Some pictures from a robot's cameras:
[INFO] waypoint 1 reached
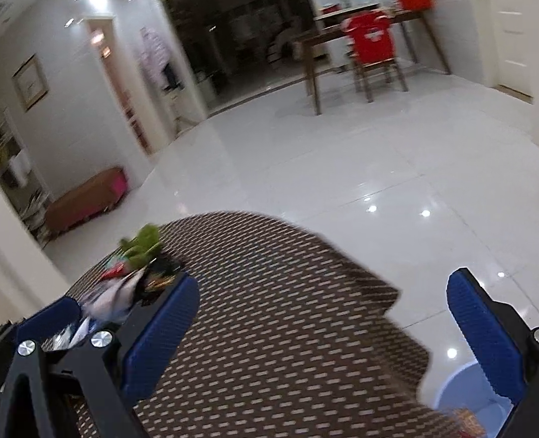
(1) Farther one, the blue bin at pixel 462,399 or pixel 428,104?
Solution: pixel 428,104
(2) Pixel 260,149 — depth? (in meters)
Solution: 2.58 m
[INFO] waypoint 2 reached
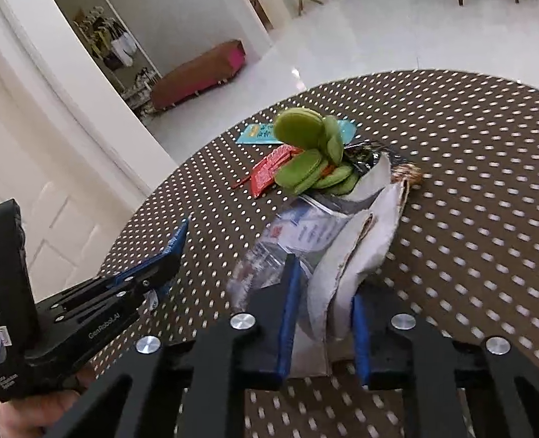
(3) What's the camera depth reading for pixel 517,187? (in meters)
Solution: 0.14 m
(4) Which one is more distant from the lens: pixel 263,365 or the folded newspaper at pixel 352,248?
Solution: the folded newspaper at pixel 352,248
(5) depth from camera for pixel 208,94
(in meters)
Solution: 2.95 m
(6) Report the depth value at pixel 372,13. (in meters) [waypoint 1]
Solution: 2.05 m
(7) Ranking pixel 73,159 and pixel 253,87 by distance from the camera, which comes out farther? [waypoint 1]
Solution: pixel 253,87
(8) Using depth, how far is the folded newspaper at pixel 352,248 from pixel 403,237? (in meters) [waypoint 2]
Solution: 0.07 m
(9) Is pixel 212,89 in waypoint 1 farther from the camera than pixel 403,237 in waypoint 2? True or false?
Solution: true
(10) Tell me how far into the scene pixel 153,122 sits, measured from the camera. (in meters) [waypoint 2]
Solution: 3.43 m
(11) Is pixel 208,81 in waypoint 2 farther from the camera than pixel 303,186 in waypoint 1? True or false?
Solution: true
